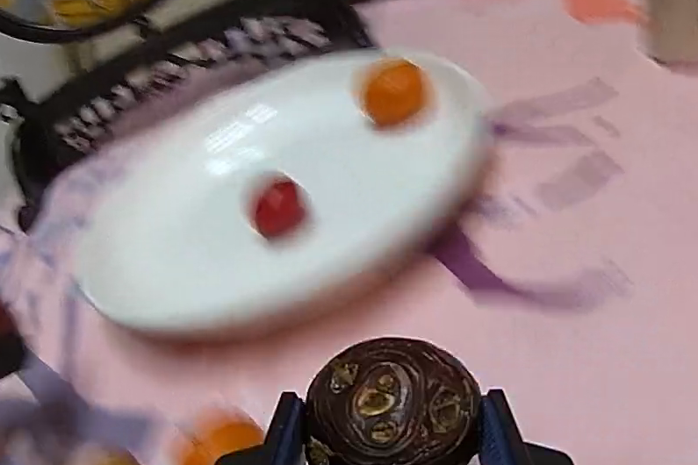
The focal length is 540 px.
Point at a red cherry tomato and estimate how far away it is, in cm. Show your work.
Position in the image: (279, 210)
Edges: (257, 230), (299, 189)
Span in the image = sqrt((299 - 257)^2 + (230 - 189)^2) = 59 px
Physical span: about 3.0 cm
Distance = focal length * physical span / span in the image = 540 * 3.0 / 59 = 27.5 cm
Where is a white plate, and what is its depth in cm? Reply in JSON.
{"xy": [172, 257], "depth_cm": 30.7}
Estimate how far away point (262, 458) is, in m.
0.092
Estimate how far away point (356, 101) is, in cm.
36.6
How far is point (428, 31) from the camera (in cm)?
45.9
